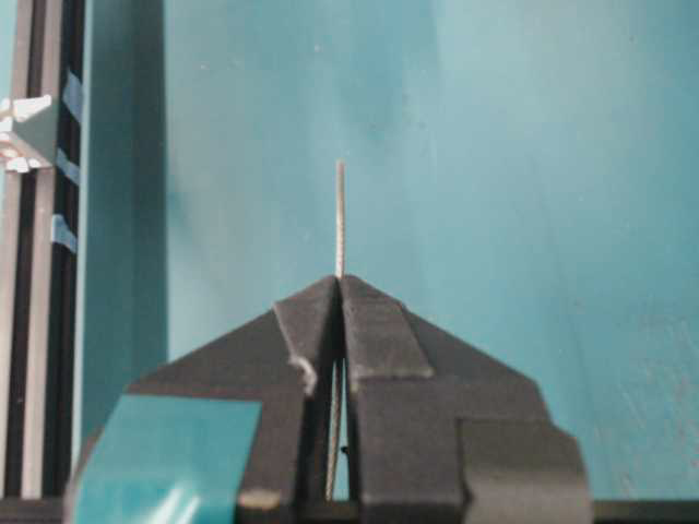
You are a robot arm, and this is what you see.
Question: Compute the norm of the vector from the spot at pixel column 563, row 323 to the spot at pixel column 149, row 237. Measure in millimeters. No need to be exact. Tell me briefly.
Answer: Somewhere around 161 millimeters.

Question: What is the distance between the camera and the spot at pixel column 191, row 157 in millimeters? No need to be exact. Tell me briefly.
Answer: Depth: 289 millimeters.

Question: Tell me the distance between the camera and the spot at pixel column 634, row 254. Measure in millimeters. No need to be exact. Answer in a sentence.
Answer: It's 259 millimeters away.

